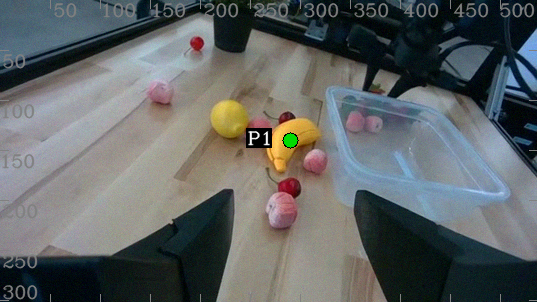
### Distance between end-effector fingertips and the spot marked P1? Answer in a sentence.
The gap from the gripper tips to the spot marked P1 is around 278 mm.

